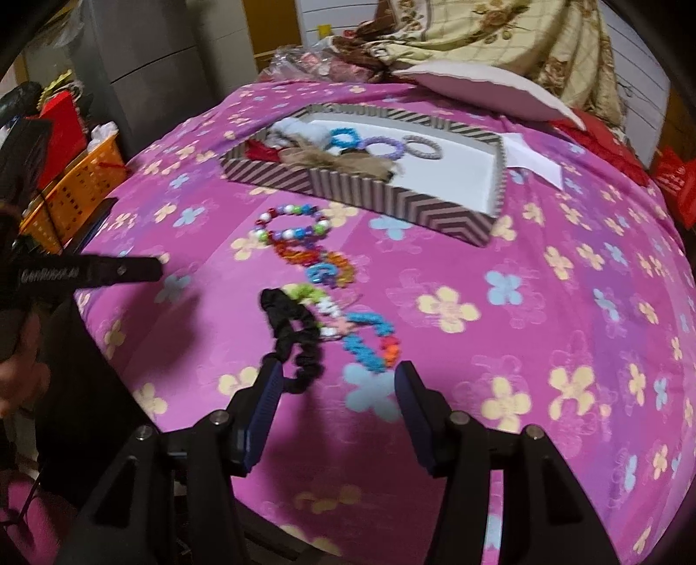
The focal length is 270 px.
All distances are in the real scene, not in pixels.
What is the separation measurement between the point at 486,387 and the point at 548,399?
0.177 feet

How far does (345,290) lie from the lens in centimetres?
20.3

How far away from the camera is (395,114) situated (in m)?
0.342

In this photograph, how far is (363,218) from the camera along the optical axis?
0.246 m

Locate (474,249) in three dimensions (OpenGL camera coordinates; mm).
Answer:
(124, 43, -213)

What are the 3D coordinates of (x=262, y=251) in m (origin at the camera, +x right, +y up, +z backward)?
(-0.067, 0.042, -0.235)

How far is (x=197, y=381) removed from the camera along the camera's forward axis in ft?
0.561

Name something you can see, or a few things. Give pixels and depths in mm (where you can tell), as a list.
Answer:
- faceted orange-red bracelet (321, 264)
- striped box (391, 197): 221 mm
- white paper (530, 161): 275 mm
- round-bead bracelet (291, 227)
- black scrunchie (291, 330): 177 mm
- orange basket (81, 187)

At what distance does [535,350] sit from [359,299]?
143 mm

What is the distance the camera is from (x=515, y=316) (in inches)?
6.80

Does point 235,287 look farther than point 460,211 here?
Yes

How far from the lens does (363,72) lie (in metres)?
0.681

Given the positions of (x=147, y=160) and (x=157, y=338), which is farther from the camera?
(x=147, y=160)

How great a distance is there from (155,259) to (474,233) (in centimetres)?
25.5

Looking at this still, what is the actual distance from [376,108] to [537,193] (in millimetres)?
278

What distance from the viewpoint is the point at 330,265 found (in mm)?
212

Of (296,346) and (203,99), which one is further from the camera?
(203,99)

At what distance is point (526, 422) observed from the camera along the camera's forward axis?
12.9cm
